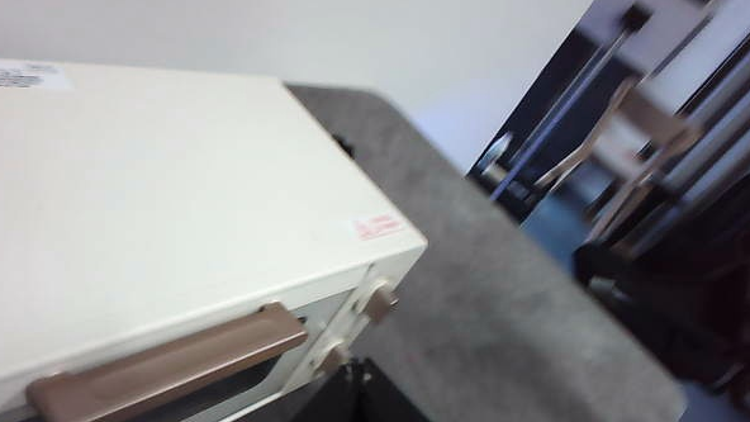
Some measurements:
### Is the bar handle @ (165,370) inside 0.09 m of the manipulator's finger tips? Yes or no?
no

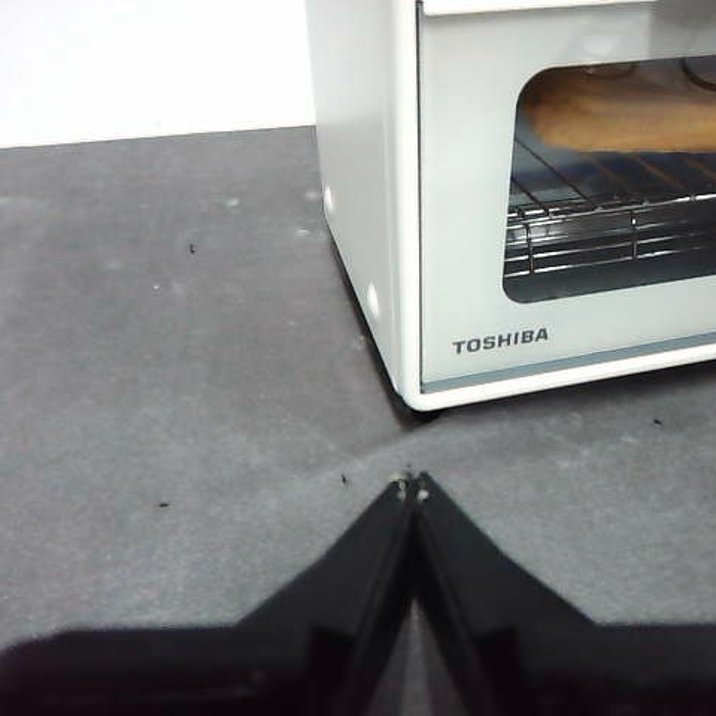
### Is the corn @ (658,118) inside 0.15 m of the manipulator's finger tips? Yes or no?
no

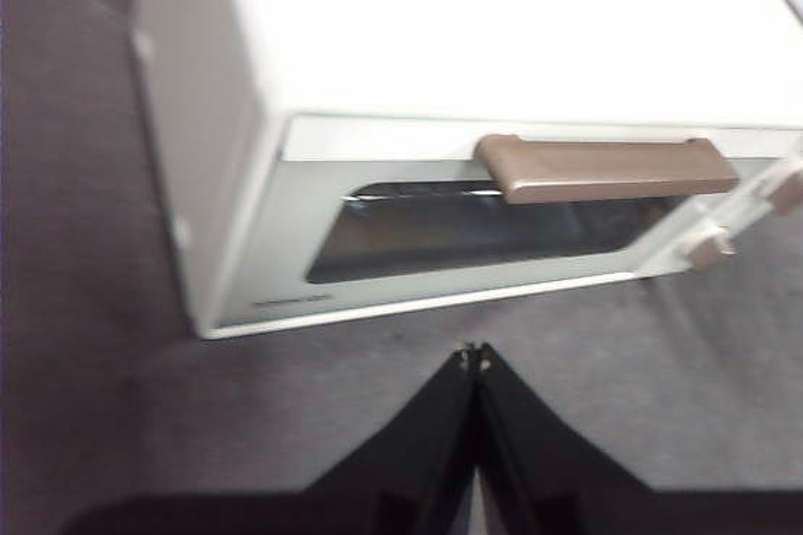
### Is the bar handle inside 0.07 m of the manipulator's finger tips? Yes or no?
no

